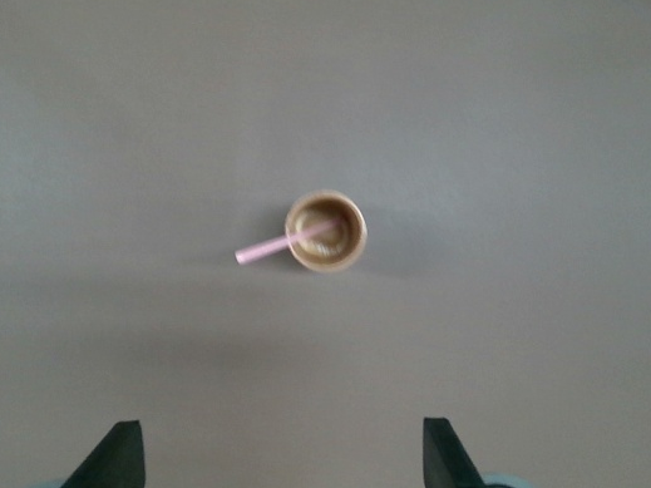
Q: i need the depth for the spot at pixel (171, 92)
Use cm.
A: Around 60.4 cm.
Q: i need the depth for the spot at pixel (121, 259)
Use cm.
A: Around 61.1 cm.
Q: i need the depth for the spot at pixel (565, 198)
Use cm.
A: Around 61.8 cm.
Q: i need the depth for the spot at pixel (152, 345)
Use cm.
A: Around 61.6 cm.
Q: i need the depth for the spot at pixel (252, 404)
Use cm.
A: Around 62.2 cm.
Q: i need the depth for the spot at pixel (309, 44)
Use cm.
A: Around 60.4 cm.
